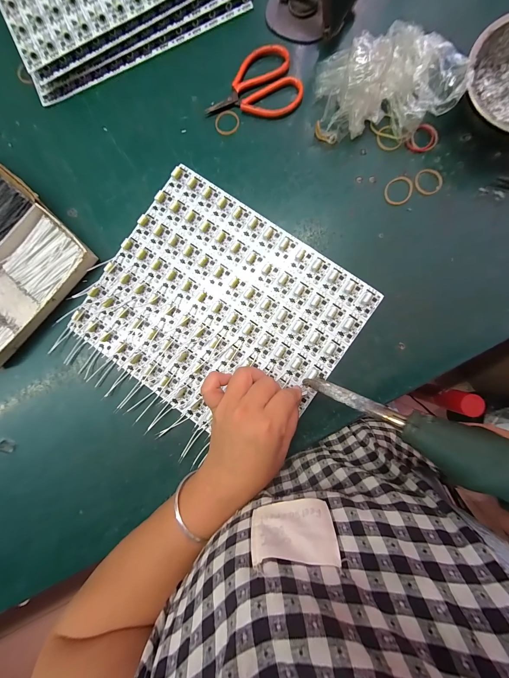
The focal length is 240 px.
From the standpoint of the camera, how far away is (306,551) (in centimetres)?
16.0

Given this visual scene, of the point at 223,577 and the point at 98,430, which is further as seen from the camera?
the point at 98,430

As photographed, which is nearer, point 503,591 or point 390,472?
point 503,591

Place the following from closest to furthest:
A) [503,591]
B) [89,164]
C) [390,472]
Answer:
[503,591], [390,472], [89,164]

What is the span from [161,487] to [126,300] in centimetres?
22.6

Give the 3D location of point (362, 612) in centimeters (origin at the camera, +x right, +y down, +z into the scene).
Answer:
(6.0, 15.1, 13.4)

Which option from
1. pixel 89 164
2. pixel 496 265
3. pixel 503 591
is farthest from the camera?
pixel 89 164

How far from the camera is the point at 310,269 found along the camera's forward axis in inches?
11.11

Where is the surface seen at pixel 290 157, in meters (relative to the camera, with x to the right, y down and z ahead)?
(0.043, -0.217, 0.289)

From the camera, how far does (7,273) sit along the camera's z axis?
0.29 m

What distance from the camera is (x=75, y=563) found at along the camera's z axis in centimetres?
28.0

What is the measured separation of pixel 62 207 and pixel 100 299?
125 millimetres

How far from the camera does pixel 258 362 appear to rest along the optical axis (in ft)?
0.92

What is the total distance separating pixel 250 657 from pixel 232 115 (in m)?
0.47

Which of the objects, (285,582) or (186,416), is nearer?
(285,582)

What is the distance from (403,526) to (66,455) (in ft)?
1.16

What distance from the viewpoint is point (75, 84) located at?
0.30 meters

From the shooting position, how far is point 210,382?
0.755 feet

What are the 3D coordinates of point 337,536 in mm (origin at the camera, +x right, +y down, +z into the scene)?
(57, 136, 167)

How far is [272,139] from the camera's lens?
0.29 m

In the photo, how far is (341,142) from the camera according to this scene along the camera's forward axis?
286mm

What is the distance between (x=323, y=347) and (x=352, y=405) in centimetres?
8.1

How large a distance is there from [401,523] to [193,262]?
304 mm
